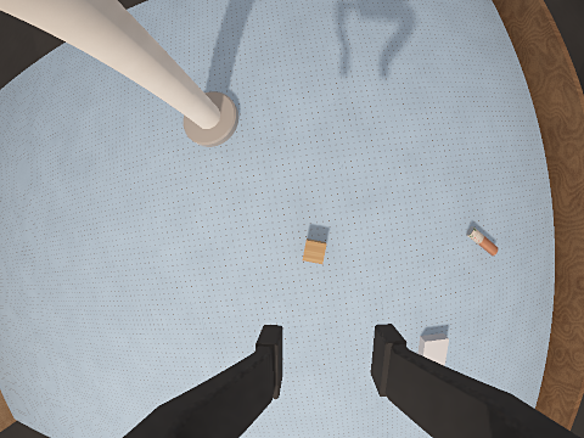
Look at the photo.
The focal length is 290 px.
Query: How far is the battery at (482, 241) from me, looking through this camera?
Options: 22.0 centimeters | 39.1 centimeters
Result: 39.1 centimeters
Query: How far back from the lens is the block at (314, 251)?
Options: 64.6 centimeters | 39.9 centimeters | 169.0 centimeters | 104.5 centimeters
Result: 39.9 centimeters
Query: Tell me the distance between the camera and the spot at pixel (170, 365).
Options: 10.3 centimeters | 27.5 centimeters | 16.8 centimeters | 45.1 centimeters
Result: 45.1 centimeters
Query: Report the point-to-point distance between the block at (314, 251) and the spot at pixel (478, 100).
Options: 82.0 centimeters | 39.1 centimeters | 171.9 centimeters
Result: 39.1 centimeters
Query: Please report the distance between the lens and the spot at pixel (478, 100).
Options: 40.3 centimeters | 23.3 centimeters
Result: 40.3 centimeters
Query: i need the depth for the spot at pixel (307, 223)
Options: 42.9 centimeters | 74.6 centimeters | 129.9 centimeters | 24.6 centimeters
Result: 42.9 centimeters
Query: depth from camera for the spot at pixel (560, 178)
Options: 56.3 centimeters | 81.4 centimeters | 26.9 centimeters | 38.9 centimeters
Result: 38.9 centimeters
